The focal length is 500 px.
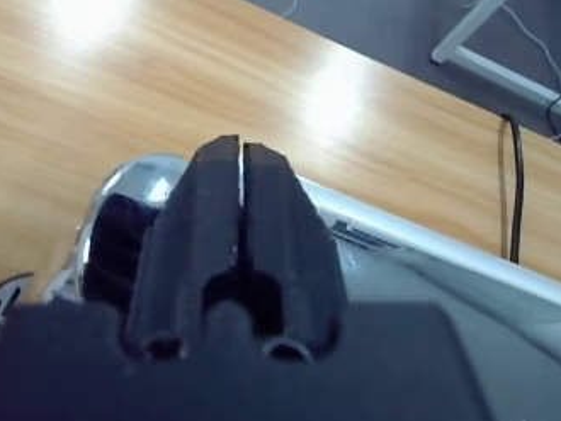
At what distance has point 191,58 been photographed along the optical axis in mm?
417

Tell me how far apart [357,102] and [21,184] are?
0.977 feet

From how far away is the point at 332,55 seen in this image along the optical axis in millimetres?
487

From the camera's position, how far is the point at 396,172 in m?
0.448

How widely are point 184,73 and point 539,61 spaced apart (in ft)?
6.824

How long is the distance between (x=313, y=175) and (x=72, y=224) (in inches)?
7.52

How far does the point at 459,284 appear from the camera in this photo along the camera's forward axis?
13.2cm

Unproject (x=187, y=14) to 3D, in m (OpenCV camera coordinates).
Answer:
(-0.082, -0.176, 0.437)

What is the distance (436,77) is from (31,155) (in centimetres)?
170.2

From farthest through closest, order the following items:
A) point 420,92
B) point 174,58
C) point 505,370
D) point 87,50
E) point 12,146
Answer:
point 420,92, point 174,58, point 87,50, point 12,146, point 505,370

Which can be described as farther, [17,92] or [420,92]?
[420,92]

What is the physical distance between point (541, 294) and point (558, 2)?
2.740 m

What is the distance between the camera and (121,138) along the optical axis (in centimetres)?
35.9

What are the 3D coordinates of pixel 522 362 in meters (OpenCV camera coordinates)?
(0.057, 0.036, 0.128)

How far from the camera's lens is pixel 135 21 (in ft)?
1.349

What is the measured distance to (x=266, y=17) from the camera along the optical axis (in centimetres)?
47.5

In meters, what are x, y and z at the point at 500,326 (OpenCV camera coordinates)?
(0.053, 0.028, 0.130)

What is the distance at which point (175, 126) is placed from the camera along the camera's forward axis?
381mm

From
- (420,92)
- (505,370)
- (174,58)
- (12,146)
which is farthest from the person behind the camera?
(420,92)

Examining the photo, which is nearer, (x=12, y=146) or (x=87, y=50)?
(x=12, y=146)

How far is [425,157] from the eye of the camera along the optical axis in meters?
0.469

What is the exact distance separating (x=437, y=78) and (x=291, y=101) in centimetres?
151.4
